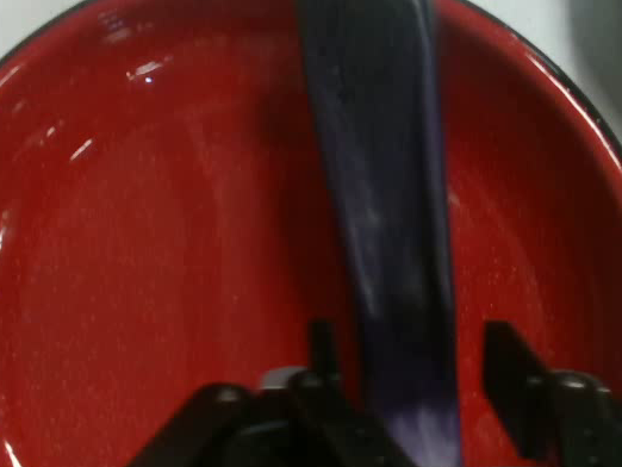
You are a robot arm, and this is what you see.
**Given the point at 89,6 and the eggplant at 378,180, return the one closer to the camera.**
the eggplant at 378,180

**What's the spatial distance between the red plate at 123,251 and the eggplant at 378,180, in millimetres?**
around 103 mm

**I'd like the distance from the camera to the point at 495,465. Give it in millimetres.**
around 234 mm

**Which is at less depth: the point at 246,336 or the point at 372,166?**
the point at 372,166

**What's the depth of the red plate at 123,251 in this frame, in millimetres?**
around 257 mm

